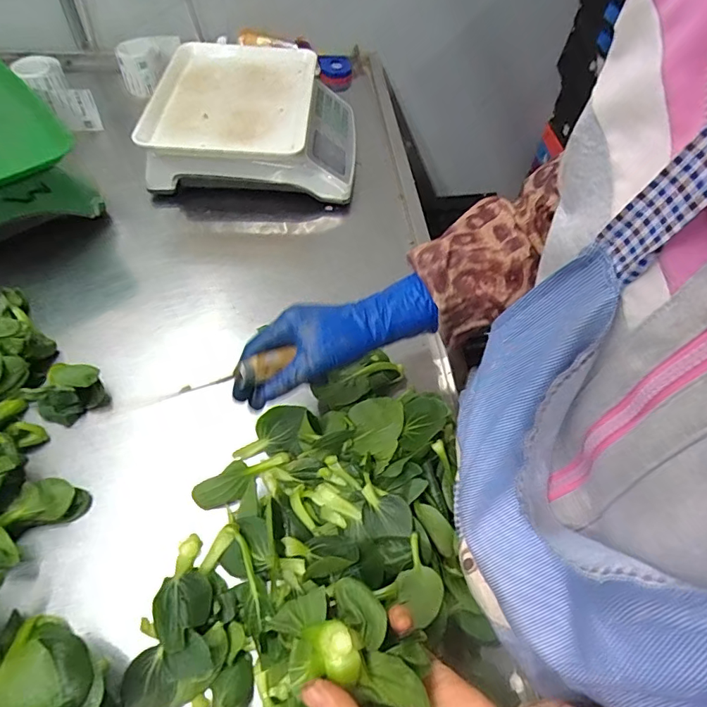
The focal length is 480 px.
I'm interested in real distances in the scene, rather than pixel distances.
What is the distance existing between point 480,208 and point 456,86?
0.765 m

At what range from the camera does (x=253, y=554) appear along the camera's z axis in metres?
0.383

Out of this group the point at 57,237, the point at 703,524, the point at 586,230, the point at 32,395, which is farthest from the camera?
the point at 57,237

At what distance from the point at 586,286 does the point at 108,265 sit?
56.2cm

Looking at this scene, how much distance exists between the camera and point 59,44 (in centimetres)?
105.5

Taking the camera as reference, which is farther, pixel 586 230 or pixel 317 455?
pixel 317 455

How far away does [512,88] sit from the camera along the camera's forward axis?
42.22 inches

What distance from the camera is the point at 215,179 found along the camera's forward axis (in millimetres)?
645

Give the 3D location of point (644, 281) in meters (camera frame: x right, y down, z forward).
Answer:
(0.118, -0.029, 0.193)

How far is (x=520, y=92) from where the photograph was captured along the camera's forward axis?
3.542 ft

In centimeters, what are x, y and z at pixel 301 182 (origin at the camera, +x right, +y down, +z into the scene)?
(-6.9, -22.8, 63.7)

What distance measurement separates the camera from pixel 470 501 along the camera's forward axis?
0.279 metres

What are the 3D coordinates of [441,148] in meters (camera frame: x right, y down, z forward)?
(0.198, -0.457, 1.070)

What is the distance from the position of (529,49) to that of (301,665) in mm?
1228

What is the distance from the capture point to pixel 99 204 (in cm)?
61.1

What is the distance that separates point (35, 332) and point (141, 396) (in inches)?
4.76

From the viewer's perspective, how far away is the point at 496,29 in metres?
1.006

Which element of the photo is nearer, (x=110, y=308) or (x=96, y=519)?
(x=96, y=519)

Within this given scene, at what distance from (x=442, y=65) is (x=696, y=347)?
1017mm

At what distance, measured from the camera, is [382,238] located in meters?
0.696

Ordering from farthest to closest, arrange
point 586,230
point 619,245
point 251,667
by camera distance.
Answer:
point 251,667 > point 586,230 > point 619,245

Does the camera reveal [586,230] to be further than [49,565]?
No

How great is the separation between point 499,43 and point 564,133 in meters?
0.236
